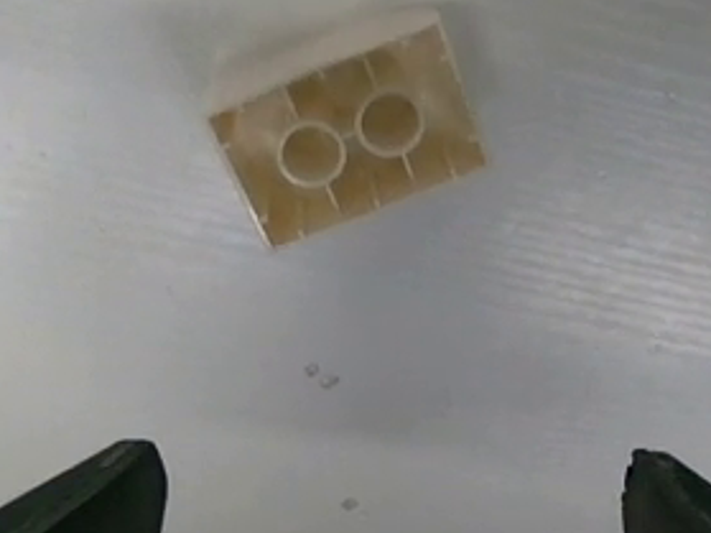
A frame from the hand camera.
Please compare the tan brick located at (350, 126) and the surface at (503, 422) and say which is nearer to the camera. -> the tan brick located at (350, 126)
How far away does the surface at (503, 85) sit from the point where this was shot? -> ~20.9 cm
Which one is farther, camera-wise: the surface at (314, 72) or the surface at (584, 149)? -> the surface at (584, 149)
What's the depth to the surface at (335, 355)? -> ~23.7 cm
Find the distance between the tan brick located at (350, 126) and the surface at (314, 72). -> ~1.2 cm
